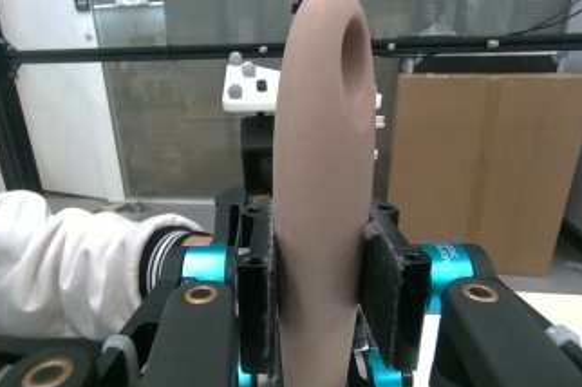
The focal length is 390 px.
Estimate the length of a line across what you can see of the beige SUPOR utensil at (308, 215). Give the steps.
Real span ≈ 2.2 cm
Endpoints: (274, 214), (368, 218)
Span in the image = √((368 - 274)² + (218 - 214)²) = 94 px
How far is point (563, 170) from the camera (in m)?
1.60
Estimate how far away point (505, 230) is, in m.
1.72
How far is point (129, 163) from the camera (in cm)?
276.0
